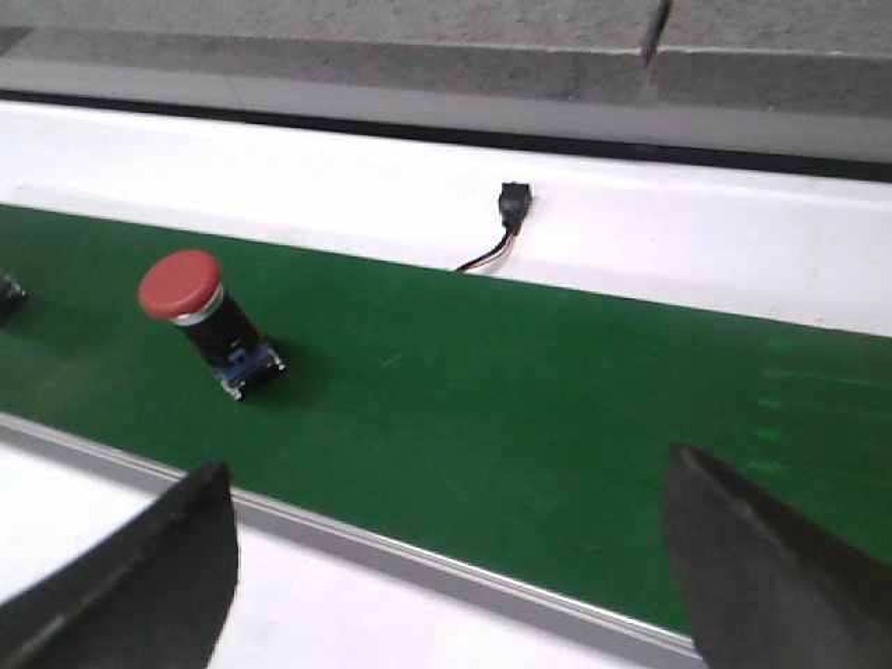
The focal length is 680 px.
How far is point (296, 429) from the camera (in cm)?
33.2
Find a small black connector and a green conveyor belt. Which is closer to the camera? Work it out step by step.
Small black connector: at (516, 198), depth ≈ 47.0 cm
Green conveyor belt: at (484, 421), depth ≈ 31.4 cm
Comparison: 31.4 < 47.0
Answer: green conveyor belt
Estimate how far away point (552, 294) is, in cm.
34.7
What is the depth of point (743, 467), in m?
0.277
